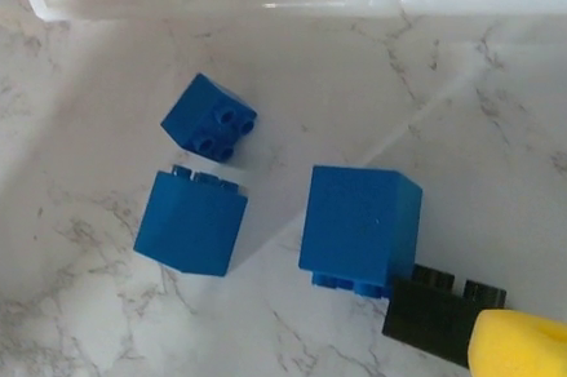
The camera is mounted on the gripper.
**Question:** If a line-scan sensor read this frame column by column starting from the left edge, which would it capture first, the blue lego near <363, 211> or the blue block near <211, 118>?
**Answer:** The blue block.

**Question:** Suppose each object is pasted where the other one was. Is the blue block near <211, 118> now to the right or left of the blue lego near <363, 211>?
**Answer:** Right.

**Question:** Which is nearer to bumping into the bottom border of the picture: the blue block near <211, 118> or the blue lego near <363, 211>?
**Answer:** The blue lego.

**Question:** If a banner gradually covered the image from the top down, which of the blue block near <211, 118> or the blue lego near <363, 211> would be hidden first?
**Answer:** The blue block.

